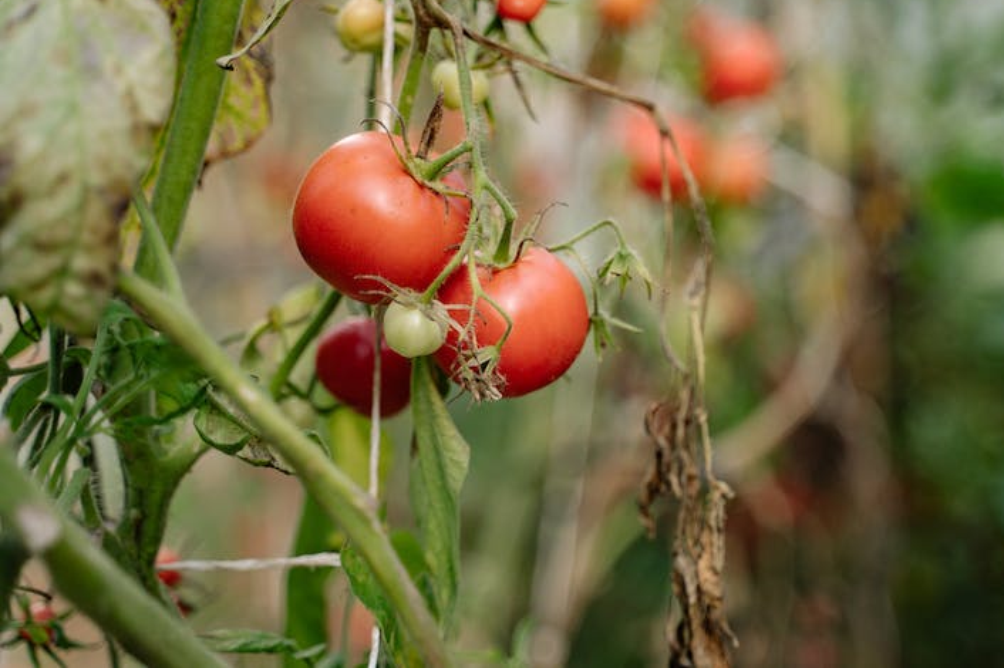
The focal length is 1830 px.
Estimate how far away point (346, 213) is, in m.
0.638
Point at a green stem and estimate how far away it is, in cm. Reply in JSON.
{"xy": [303, 341], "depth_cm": 73.2}
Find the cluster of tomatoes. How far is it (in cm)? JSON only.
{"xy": [417, 240], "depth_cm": 64.9}
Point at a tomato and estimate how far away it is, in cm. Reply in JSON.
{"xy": [374, 219], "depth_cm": 63.8}
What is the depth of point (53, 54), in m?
0.544
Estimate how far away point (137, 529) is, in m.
0.696
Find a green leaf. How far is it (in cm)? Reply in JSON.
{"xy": [437, 485], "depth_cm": 66.7}
